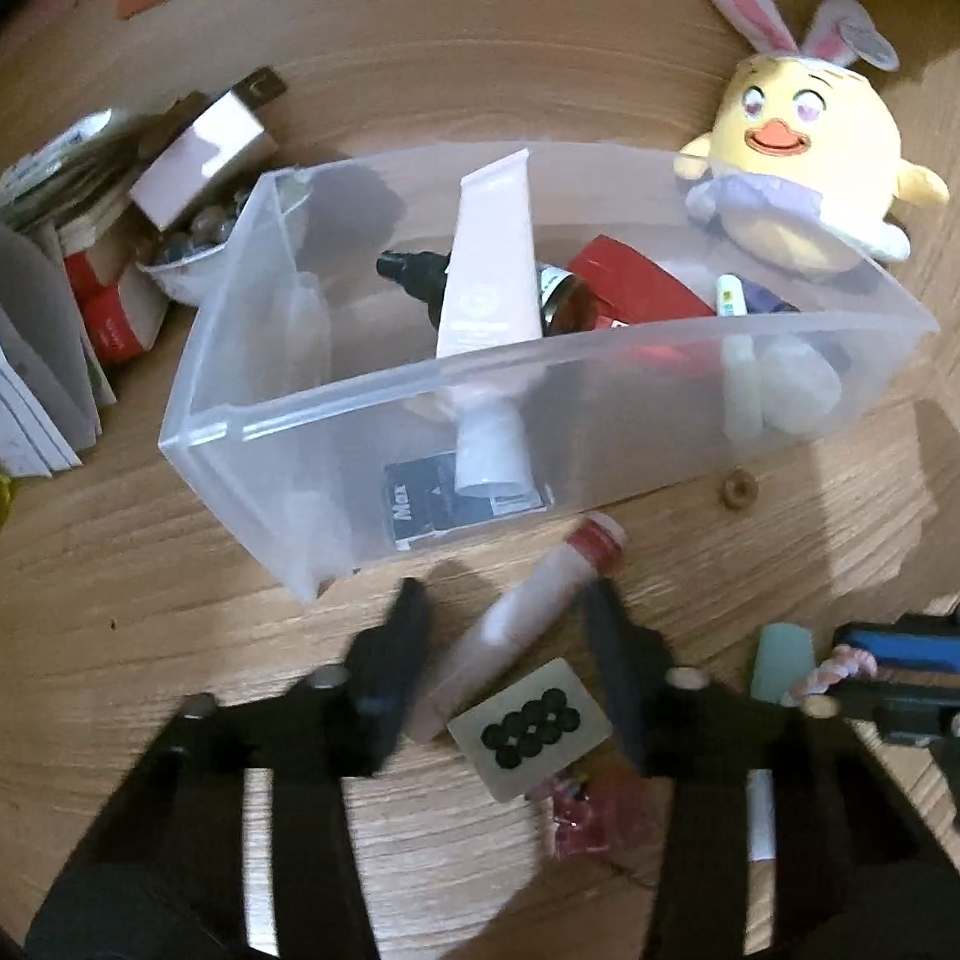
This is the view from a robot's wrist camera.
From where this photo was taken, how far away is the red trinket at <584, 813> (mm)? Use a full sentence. In camera coordinates, the red trinket at <584, 813> has a depth of 89 millimeters.
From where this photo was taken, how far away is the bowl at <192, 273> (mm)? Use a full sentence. In camera coordinates, the bowl at <192, 273> has a depth of 161 millimeters.
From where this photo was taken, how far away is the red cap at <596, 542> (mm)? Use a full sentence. In camera coordinates, the red cap at <596, 542> has a depth of 127 millimeters.
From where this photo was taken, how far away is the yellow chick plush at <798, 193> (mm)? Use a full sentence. In camera coordinates, the yellow chick plush at <798, 193> has a depth of 186 millimeters.
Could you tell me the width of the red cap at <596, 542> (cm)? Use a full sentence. The physical width of the red cap at <596, 542> comes out to 1.5 centimeters.
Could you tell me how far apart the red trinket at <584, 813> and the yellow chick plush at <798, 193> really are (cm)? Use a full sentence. The distance from the red trinket at <584, 813> to the yellow chick plush at <798, 193> is 30.8 centimeters.
